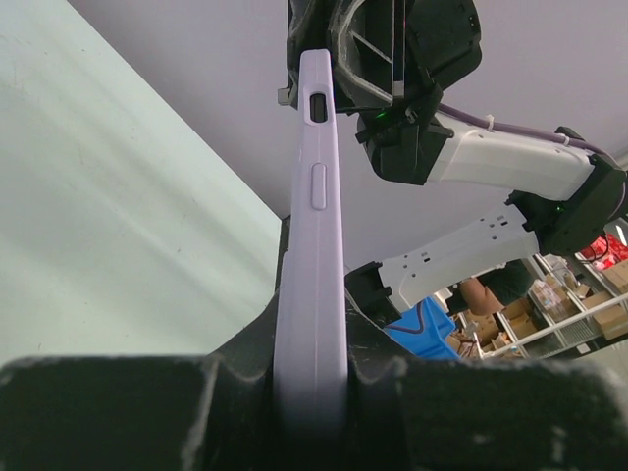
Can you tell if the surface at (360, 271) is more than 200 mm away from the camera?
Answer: Yes.
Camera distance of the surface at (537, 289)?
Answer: Around 392.8 cm.
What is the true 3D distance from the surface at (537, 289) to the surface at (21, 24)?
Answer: Around 443.0 cm.
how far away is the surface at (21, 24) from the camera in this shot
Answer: Around 42.6 cm.
